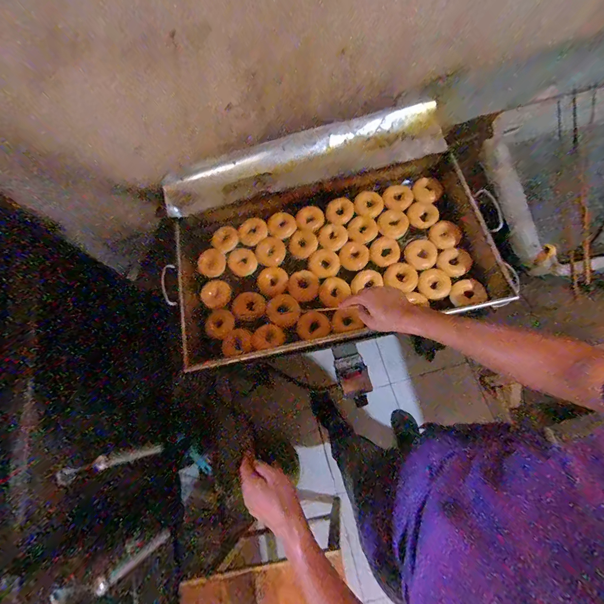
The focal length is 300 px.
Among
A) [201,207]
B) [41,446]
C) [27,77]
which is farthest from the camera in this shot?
[201,207]

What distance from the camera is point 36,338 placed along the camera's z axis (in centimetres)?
62.4

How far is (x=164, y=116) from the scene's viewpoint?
796mm

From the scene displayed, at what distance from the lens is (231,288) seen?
91.1 cm

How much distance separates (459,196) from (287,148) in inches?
20.57

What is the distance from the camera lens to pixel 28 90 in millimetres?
654

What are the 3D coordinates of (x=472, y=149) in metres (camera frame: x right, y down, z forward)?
(0.481, -0.429, 0.847)

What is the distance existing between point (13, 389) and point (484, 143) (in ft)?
4.040

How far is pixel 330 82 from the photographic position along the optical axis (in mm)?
791

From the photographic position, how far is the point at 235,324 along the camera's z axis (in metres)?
0.870

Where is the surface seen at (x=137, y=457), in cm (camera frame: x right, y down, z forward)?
(-35.2, 33.3, 64.4)

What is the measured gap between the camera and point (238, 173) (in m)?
0.915

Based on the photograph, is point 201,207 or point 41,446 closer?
point 41,446

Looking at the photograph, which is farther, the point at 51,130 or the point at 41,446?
the point at 51,130

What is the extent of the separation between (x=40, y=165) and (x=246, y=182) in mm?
499

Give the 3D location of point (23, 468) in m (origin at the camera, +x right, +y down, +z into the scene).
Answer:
(-0.475, 0.285, 0.513)

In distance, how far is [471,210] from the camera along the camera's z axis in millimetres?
841

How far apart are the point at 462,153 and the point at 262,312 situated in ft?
2.448

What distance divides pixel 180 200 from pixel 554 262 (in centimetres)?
102.6

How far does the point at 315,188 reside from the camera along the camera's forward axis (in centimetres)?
95.6

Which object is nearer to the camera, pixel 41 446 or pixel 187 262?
pixel 41 446

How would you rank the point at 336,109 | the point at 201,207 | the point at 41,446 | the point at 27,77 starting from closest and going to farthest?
the point at 41,446 < the point at 27,77 < the point at 336,109 < the point at 201,207

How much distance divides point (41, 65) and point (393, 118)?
845mm
